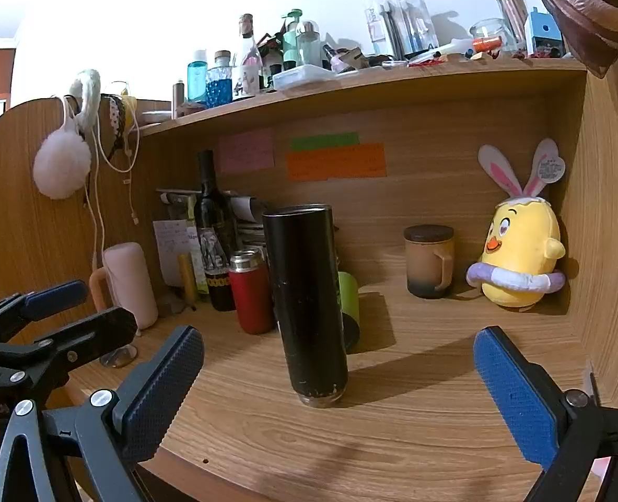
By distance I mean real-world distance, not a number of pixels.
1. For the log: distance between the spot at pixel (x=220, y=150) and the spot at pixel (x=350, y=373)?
Approximately 0.589 meters.
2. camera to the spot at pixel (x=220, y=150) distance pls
Roughly 0.730 meters from the viewpoint.
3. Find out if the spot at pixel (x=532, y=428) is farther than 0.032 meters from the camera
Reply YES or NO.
YES
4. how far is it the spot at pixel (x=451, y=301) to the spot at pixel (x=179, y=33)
The distance is about 0.939 meters.
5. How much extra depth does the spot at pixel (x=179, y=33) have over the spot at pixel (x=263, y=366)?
Looks like 0.281 meters.
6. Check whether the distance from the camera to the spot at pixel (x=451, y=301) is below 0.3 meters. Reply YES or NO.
NO
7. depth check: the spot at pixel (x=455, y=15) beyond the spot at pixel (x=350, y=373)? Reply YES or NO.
YES
